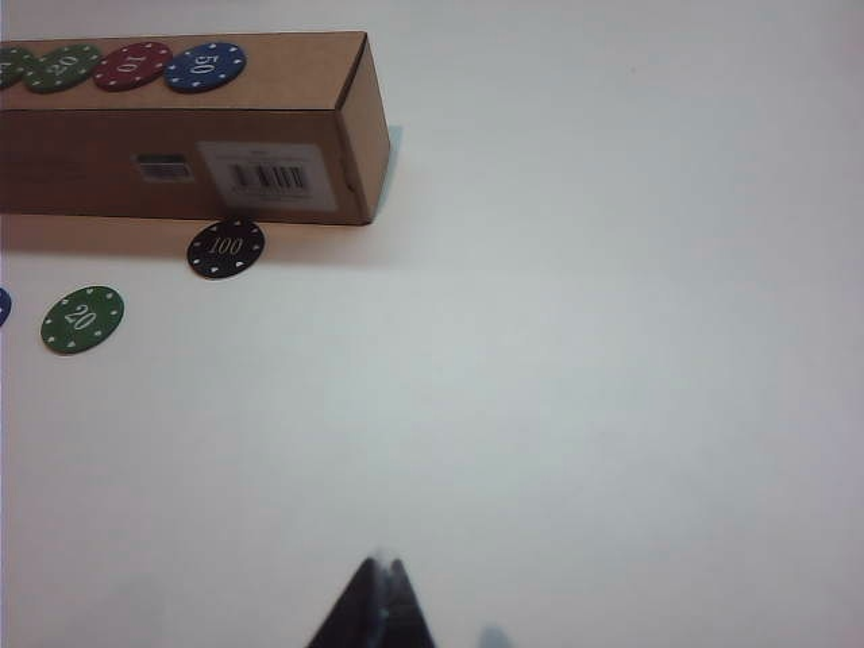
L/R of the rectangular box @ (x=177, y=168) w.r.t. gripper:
left
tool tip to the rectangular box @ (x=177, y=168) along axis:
232 mm
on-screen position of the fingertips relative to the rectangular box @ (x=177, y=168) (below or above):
below
